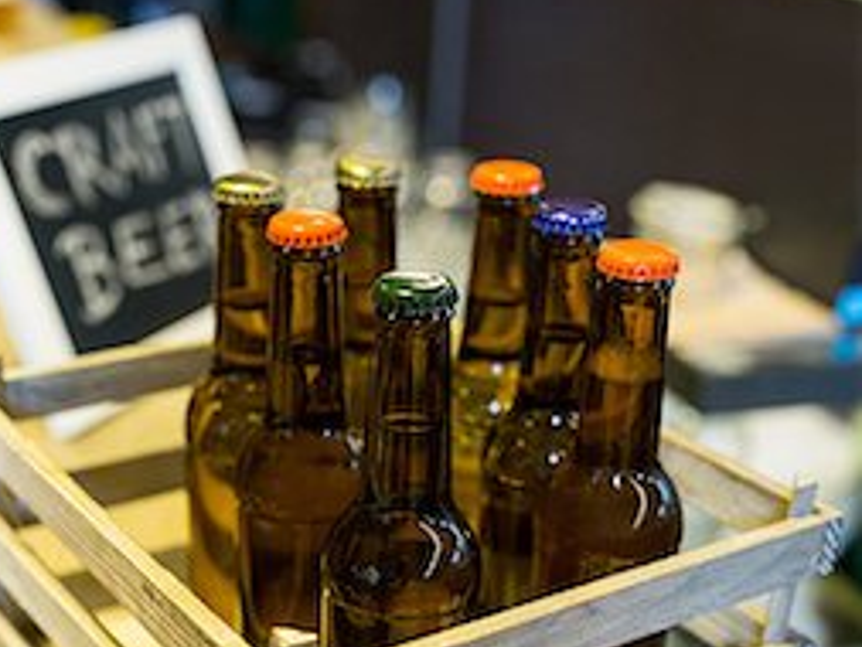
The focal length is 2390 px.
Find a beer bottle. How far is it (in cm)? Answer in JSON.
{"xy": [400, 553], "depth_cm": 86.0}
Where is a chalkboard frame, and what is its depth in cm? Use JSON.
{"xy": [42, 93], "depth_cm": 119.7}
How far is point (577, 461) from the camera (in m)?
0.893
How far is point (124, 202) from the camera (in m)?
1.252
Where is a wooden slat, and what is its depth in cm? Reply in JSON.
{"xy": [550, 631], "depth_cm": 82.2}
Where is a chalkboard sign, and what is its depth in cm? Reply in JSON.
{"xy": [90, 185], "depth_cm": 122.3}
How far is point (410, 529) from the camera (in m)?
0.858
